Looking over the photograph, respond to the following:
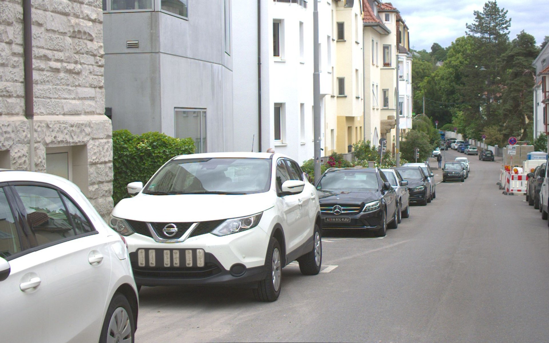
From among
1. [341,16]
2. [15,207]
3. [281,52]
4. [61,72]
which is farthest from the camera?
[341,16]

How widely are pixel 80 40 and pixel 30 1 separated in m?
1.60

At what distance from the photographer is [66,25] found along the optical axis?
46.5ft

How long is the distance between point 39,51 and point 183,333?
6045mm

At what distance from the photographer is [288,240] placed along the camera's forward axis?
1052 centimetres

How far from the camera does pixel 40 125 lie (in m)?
13.2

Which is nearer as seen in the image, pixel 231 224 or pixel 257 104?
pixel 231 224

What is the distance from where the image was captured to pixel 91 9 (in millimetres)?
15033

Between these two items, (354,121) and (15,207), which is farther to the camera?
(354,121)

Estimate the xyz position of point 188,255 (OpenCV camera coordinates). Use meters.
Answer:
(-0.82, 0.84, 9.49)

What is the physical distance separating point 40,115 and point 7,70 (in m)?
0.93

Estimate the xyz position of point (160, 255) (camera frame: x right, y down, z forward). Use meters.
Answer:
(-1.08, 0.83, 9.43)

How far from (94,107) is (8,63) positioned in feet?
9.05

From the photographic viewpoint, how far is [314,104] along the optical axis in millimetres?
39374

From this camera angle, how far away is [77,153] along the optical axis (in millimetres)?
15018

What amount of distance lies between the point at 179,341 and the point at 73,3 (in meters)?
7.60

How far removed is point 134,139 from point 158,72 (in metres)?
3.18

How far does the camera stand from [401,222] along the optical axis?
22.7 metres

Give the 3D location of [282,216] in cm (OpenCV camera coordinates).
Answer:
(11, 50, 1020)

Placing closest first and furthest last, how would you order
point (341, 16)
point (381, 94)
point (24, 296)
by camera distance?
point (24, 296) < point (341, 16) < point (381, 94)

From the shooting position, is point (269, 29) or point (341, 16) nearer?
point (269, 29)

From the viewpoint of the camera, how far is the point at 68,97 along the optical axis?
14.3 m

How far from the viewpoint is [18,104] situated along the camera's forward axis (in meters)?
12.7
